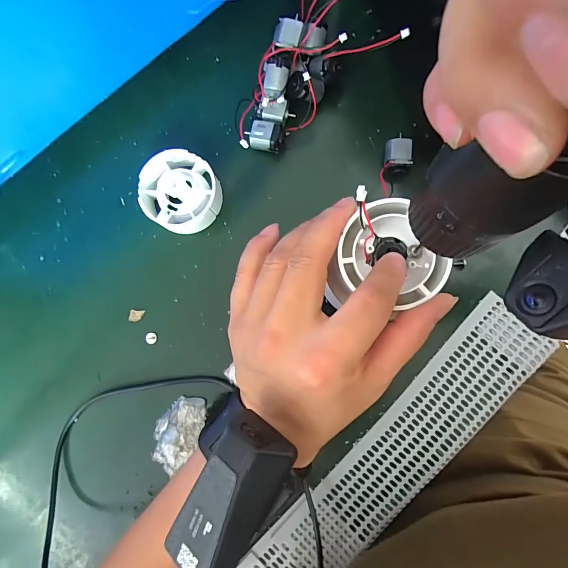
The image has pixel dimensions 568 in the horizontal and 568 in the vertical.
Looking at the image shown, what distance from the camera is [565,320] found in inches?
4.30

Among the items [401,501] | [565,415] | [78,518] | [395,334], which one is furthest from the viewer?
[565,415]

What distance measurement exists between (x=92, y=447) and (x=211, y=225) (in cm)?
19.2

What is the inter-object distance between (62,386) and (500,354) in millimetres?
313

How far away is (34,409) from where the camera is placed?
269 millimetres

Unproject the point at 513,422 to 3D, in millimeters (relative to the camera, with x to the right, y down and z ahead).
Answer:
(187, 113, 292)

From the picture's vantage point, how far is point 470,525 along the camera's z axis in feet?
0.567

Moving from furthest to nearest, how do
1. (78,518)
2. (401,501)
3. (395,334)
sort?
(78,518)
(401,501)
(395,334)

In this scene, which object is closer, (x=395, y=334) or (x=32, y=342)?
(x=395, y=334)

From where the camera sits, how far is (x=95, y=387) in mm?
263

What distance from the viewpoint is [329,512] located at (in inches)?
9.55

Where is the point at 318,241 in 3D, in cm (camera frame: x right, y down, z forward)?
(1.6, -2.0, 16.3)

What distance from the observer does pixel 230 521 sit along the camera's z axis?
14.2cm

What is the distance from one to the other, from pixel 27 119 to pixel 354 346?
0.259 metres

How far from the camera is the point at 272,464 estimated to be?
146mm

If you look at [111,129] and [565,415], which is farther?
[565,415]

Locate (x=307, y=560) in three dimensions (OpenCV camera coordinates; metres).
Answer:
(0.016, 0.186, 0.241)

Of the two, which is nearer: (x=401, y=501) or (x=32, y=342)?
(x=401, y=501)

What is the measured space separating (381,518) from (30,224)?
0.325m

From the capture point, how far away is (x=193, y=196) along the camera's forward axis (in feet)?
0.829

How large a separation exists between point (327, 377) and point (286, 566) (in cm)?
18.4

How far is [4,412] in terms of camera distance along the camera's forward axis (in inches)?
10.72

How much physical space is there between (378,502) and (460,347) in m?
0.118
